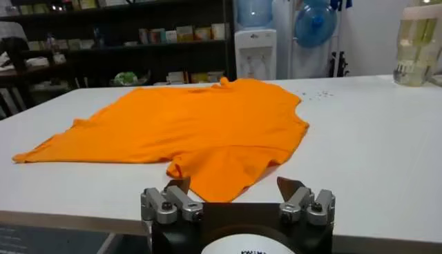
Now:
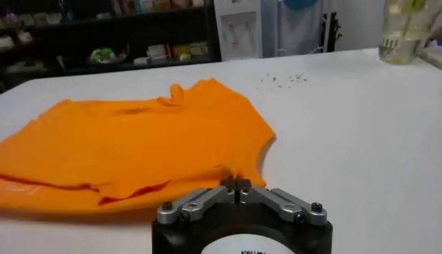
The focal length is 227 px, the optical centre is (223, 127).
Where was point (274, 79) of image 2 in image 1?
[303, 93]
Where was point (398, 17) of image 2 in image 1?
[409, 48]
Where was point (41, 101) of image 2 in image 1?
[93, 104]
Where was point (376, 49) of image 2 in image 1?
[390, 75]
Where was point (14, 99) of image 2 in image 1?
[66, 103]
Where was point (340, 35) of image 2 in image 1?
[347, 71]
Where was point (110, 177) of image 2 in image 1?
[180, 154]
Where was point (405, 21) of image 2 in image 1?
[415, 52]
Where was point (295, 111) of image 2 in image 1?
[327, 116]
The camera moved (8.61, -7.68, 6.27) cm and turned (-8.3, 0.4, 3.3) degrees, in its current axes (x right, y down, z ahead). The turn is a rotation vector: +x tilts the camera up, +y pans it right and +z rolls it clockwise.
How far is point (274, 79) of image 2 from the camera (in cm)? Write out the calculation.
Same point in image 1: (303, 93)
Lens distortion: small
With the camera's turn undone = (303, 93) rotated by (8.3, -0.4, -3.3) degrees = (301, 54)
Parallax in x = 301 - 274 = 27 px
Pixels from centre = 301 - 223 = 78 px
Depth = (focal length × move right - pixels from centre × move ahead) / parallax = (227 × 8.61 - 78 × 6.27) / 27 = (1954.47 - 489.06) / 27 = 1465.41 / 27 = 54.3 cm
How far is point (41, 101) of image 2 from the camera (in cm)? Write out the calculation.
Same point in image 1: (93, 104)
Lens distortion: small
With the camera's turn undone = (93, 104) rotated by (8.3, -0.4, -3.3) degrees = (86, 78)
Parallax in x = 86 - 41 = 45 px
Pixels from centre = 86 - 223 = -137 px
Depth = (focal length × move right - pixels from centre × move ahead) / parallax = (227 × 8.61 - (-137) × 6.27) / 45 = (1954.47 - (-858.99)) / 45 = 2813.46 / 45 = 62.5 cm
